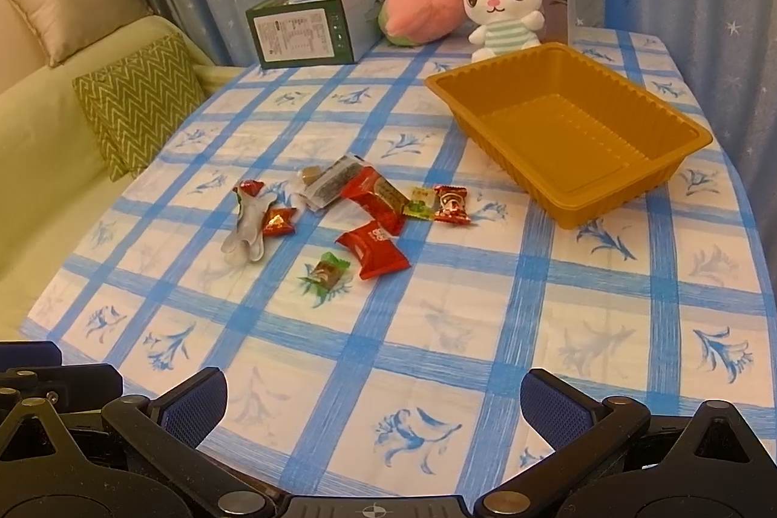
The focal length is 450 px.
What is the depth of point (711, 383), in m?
0.260
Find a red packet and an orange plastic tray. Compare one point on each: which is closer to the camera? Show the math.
Red packet: at (369, 242), depth ≈ 39.9 cm
Orange plastic tray: at (584, 138), depth ≈ 47.7 cm
Compare the depths: 39.9 < 47.7
Answer: red packet
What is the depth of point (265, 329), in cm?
38.5
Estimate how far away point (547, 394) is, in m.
0.111
